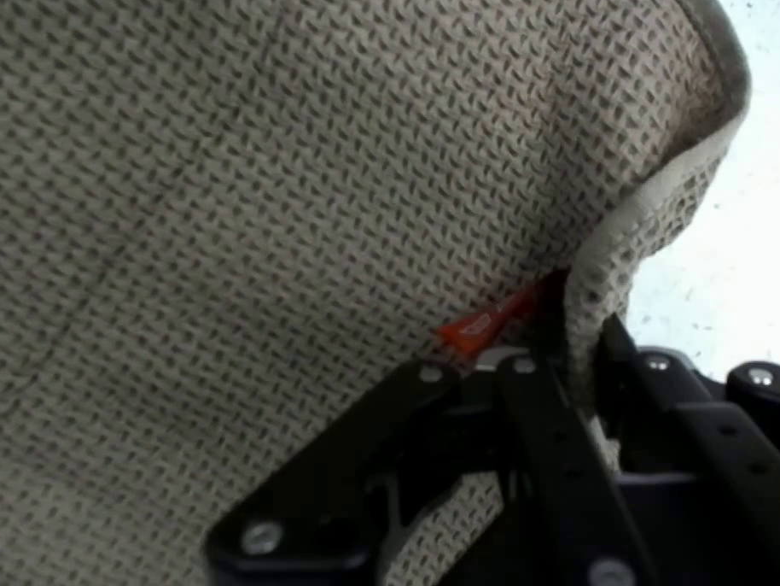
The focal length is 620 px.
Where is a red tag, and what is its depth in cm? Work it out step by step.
Location: (471, 332)
Edges: (450, 344), (533, 305)
Size in pixels = √((533 − 450)² + (344 − 305)²) = 92 px
True size ≈ 2.5 cm
Depth = focal length × true size / size in pixels = 620 × 2.5 / 92 = 16.8 cm
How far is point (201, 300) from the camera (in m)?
0.162
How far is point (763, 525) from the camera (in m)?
0.077
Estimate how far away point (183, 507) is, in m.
0.172
